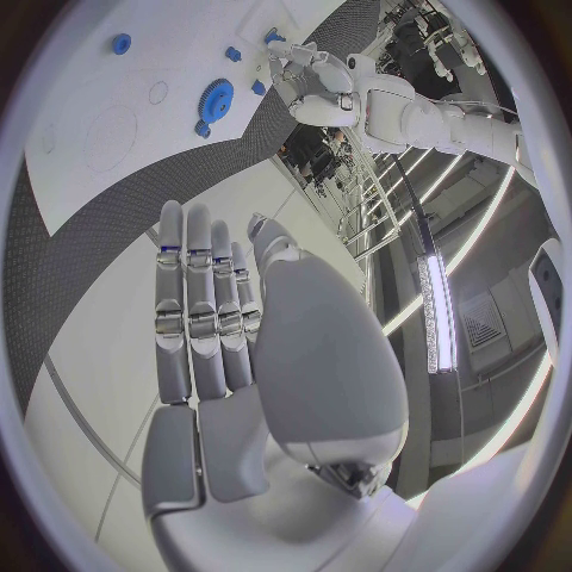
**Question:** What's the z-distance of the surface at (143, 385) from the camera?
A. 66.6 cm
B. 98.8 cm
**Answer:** A

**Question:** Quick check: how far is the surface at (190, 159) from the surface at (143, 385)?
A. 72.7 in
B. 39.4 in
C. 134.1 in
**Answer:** B

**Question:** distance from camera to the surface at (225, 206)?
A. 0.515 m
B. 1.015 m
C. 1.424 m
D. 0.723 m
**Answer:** B

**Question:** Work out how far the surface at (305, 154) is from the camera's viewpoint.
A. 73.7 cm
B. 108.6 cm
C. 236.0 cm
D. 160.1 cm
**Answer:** D

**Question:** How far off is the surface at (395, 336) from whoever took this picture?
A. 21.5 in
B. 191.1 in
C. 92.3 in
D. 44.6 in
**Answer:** C

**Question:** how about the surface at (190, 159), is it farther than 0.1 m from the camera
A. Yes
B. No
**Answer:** A

